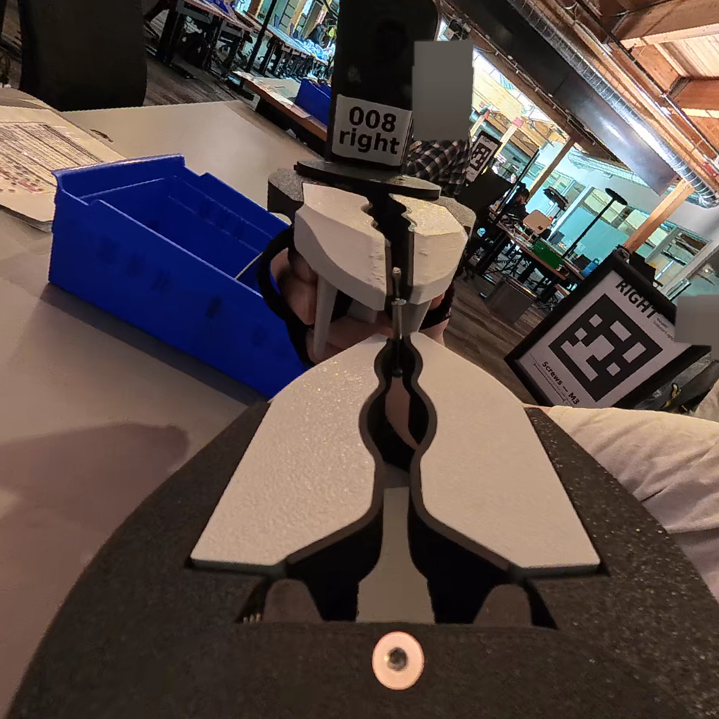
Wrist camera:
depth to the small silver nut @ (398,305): 12 centimeters
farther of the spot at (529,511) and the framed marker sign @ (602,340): the framed marker sign @ (602,340)
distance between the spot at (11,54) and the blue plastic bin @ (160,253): 334 centimeters
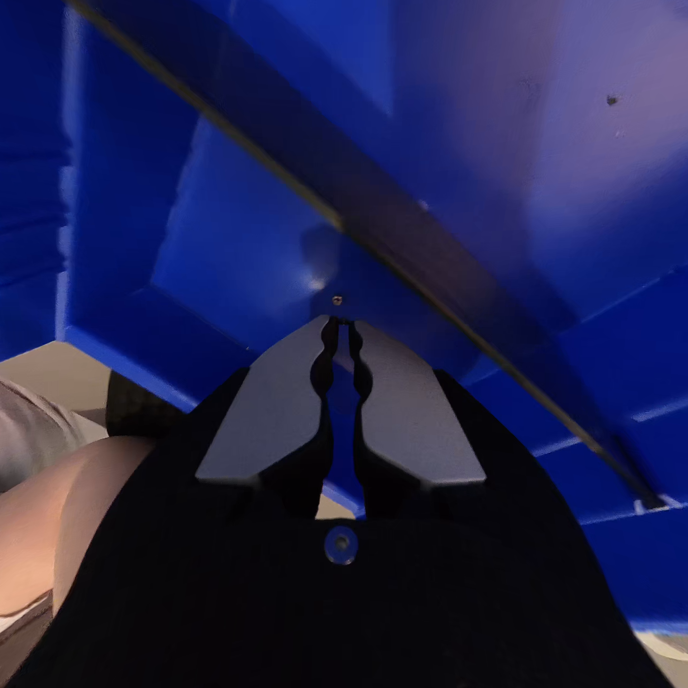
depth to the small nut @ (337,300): 15 centimeters
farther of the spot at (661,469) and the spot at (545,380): the spot at (545,380)
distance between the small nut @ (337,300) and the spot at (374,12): 10 centimeters
